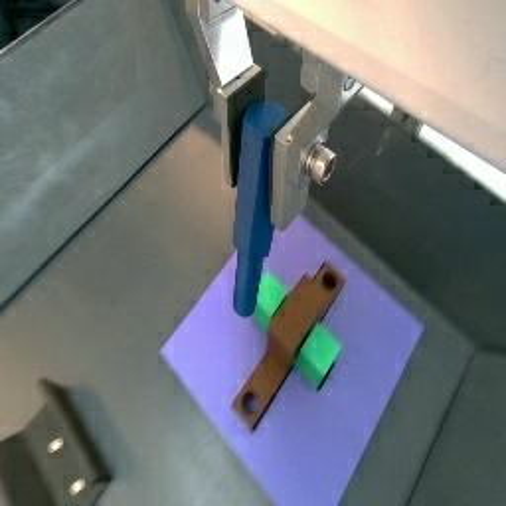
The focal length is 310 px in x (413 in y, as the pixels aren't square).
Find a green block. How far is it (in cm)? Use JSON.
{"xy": [321, 350], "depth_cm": 31.6}
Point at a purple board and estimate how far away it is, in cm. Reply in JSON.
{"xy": [309, 445], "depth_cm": 33.5}
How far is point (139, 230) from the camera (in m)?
0.505
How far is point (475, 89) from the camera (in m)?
0.054
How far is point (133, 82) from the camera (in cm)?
53.1
